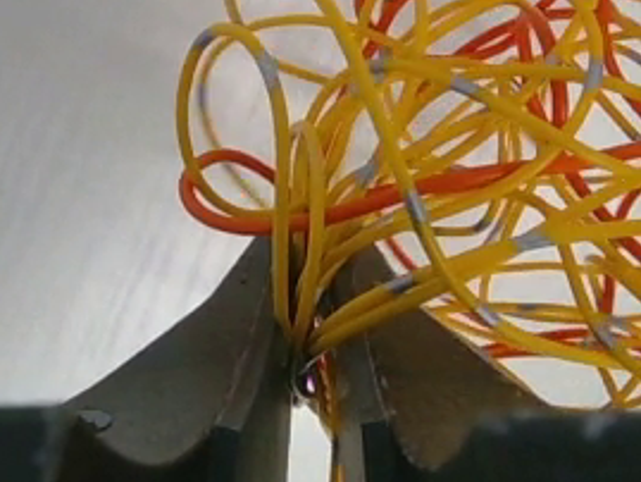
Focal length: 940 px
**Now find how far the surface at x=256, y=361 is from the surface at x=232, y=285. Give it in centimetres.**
Estimated: 2.4 cm.

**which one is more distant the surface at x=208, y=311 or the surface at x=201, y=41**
Probably the surface at x=201, y=41.

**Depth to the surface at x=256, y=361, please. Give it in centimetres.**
Estimated at 9.4 cm.

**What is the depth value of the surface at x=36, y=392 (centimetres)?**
Around 21.6 cm.

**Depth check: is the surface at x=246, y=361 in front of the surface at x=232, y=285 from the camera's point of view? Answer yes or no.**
Yes

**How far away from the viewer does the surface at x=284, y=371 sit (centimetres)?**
Estimated at 11.2 cm.

